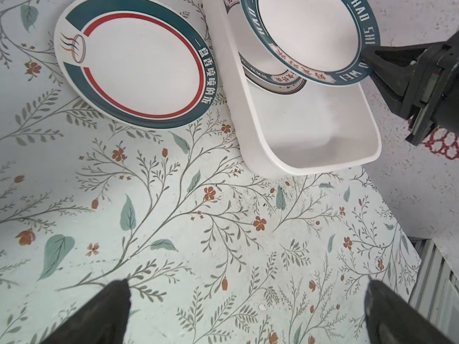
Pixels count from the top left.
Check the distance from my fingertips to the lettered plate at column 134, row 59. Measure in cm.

29.4 centimetres.

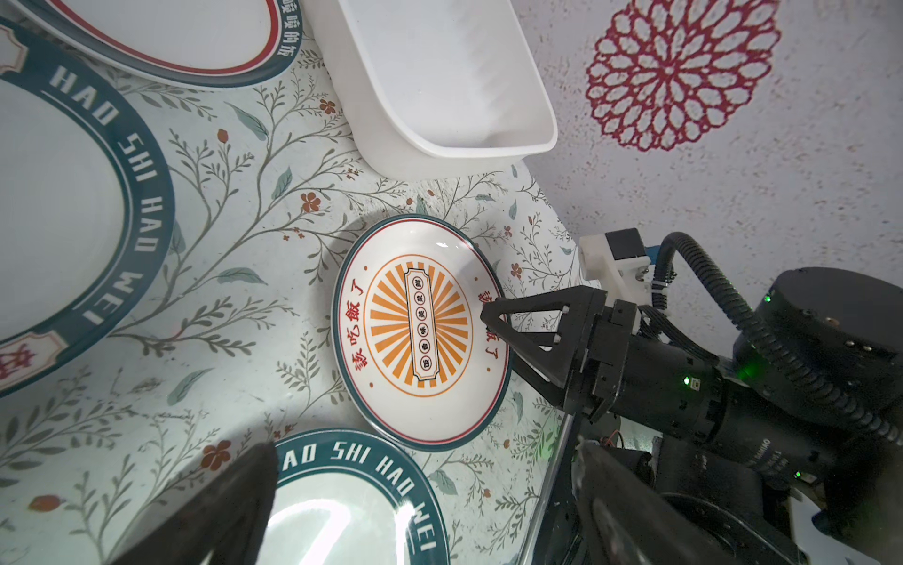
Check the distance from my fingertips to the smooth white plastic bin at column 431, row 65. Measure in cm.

38.0 centimetres.

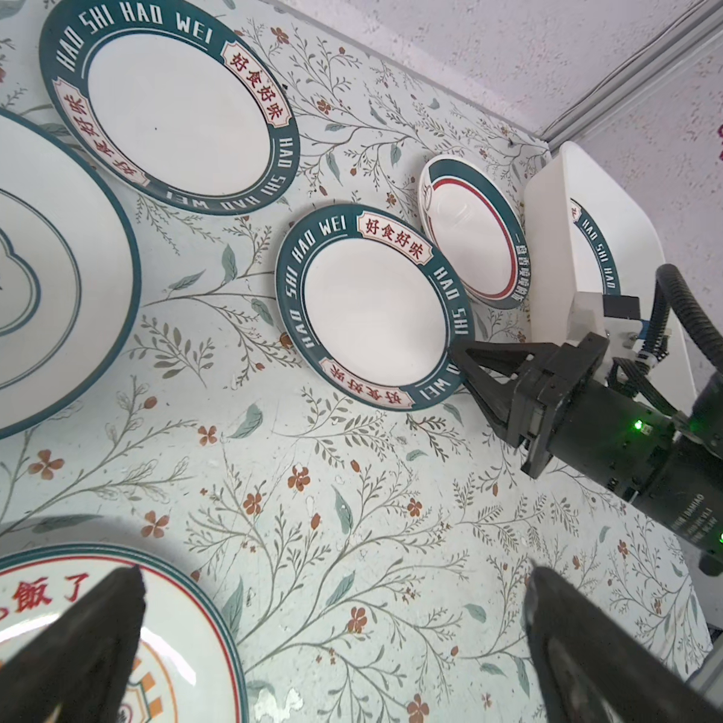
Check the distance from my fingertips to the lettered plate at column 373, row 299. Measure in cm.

27.8 centimetres.

